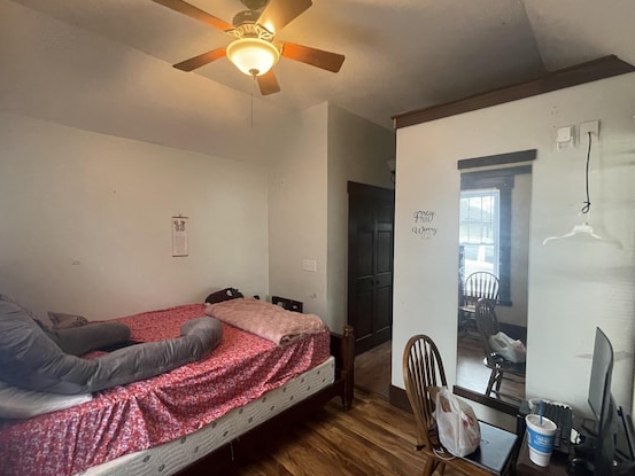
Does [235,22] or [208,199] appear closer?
[235,22]

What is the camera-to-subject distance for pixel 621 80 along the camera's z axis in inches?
66.2

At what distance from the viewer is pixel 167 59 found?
238 centimetres

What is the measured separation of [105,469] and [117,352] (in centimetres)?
54

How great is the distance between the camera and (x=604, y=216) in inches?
68.0

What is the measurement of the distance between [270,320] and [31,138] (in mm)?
2233

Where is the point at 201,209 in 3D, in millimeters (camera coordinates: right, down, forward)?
(-1249, -303, 3331)

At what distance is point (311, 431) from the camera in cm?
230

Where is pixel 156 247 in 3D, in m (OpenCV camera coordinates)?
(-1.56, 0.09, 2.99)

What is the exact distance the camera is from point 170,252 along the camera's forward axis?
122 inches

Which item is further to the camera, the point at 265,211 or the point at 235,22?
the point at 265,211

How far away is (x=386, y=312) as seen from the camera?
167 inches

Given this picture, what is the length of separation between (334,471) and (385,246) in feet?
9.23

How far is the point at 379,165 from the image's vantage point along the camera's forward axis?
4.03 meters

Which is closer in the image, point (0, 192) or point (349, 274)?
point (0, 192)

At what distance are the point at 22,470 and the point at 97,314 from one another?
164cm

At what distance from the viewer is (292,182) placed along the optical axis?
12.0ft

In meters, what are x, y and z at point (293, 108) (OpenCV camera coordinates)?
(-0.26, -1.40, 3.38)

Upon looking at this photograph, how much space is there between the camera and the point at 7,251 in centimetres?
219

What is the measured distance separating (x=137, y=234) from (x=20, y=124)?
1.10 meters

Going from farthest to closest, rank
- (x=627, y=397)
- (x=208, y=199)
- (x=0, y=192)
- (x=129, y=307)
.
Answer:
1. (x=208, y=199)
2. (x=129, y=307)
3. (x=0, y=192)
4. (x=627, y=397)

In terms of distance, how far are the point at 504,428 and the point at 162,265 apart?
10.4ft

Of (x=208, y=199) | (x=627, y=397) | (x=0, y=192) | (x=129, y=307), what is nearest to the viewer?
(x=627, y=397)
